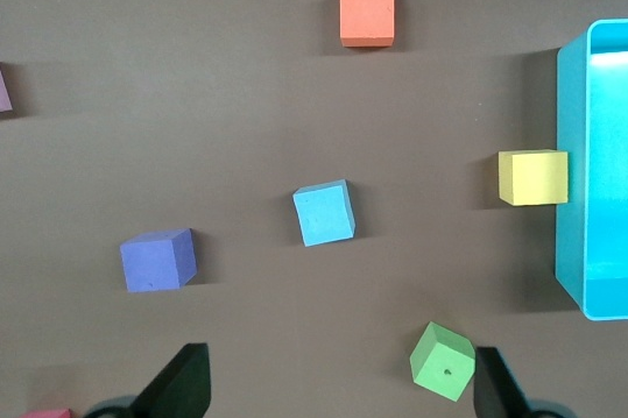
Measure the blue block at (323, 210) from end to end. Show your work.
Real span ≈ 6.6 cm
Edges: (318, 185), (330, 241)
Span in pixels = √((330 - 318)² + (241 - 185)²) = 57 px
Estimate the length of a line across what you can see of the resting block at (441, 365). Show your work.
Real span ≈ 7.5 cm
Edges: (430, 389), (457, 334)
Span in pixels = √((457 - 430)² + (389 - 334)²) = 61 px
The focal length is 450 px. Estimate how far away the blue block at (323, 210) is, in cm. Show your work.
Depth = focal length × real span / span in pixels = 450 × 6.6 / 57 = 52.1 cm
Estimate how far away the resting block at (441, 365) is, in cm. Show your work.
Depth = focal length × real span / span in pixels = 450 × 7.5 / 61 = 55.3 cm
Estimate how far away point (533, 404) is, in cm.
61.9
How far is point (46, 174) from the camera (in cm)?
56.9
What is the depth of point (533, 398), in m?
0.618
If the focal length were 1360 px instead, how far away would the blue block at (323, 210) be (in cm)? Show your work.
Depth = focal length × real span / span in pixels = 1360 × 6.6 / 57 = 157.5 cm
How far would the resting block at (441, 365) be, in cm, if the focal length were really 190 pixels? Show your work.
Depth = focal length × real span / span in pixels = 190 × 7.5 / 61 = 23.4 cm
